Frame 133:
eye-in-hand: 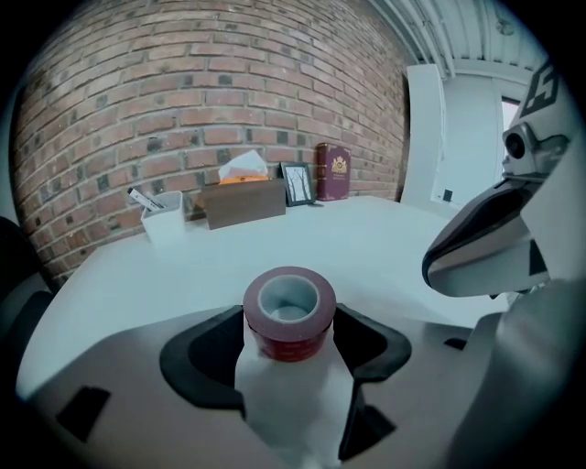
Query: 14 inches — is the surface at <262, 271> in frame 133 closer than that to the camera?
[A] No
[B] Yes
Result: B
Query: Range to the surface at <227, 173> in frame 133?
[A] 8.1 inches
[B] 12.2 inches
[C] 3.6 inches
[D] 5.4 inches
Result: B
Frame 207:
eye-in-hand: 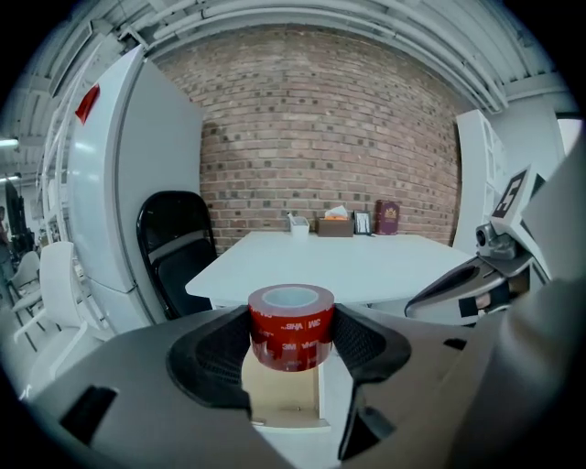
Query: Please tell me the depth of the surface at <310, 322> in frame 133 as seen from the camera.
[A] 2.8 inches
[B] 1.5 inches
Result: A
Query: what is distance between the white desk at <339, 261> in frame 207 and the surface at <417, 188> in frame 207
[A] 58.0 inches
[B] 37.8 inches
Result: B
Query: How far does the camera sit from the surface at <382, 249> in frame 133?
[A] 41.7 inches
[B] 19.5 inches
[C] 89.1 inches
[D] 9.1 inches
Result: D
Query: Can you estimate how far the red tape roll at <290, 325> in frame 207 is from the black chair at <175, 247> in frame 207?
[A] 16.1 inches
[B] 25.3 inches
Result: B
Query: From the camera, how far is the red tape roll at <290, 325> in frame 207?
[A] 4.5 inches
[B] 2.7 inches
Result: B
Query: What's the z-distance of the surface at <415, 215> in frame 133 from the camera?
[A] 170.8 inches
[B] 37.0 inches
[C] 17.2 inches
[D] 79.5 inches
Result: C
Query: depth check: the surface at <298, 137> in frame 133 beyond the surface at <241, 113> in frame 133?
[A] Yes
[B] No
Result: A
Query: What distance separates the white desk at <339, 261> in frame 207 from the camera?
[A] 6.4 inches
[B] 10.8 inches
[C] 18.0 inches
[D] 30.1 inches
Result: C
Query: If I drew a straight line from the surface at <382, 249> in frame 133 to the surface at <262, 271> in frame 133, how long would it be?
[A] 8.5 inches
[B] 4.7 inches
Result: A
